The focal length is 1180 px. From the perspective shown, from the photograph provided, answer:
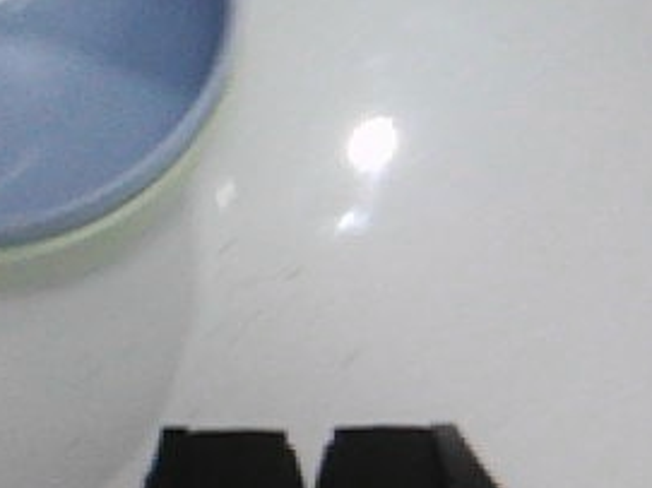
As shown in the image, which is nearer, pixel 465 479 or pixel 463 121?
pixel 465 479

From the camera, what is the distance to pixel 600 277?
1.232 ft

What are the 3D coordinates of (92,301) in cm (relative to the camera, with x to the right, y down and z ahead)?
(-7.1, 1.7, 35.7)

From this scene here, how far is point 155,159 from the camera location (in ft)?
0.979

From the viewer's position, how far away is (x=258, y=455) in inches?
4.15

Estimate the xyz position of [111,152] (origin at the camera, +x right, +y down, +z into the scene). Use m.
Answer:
(-0.066, -0.028, 0.359)

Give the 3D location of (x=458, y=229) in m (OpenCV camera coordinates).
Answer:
(0.042, -0.005, 0.379)

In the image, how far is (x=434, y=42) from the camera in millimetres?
414

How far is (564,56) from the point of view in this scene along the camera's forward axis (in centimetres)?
41.5

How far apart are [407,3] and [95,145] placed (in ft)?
0.425

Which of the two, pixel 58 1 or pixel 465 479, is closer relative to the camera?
pixel 465 479

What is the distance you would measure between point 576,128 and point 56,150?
17.2cm

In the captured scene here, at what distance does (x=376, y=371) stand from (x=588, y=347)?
6.5cm

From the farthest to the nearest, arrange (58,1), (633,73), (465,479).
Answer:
(633,73), (58,1), (465,479)

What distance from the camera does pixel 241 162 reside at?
38.4 centimetres

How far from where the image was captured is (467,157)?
392mm

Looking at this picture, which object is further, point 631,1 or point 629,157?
point 631,1

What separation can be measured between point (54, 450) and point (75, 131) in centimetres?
9.8

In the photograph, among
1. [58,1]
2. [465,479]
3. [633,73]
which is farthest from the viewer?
[633,73]

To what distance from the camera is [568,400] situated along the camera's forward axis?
0.355 metres

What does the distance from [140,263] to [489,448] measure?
0.388 ft

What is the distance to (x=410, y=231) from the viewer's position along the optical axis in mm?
377
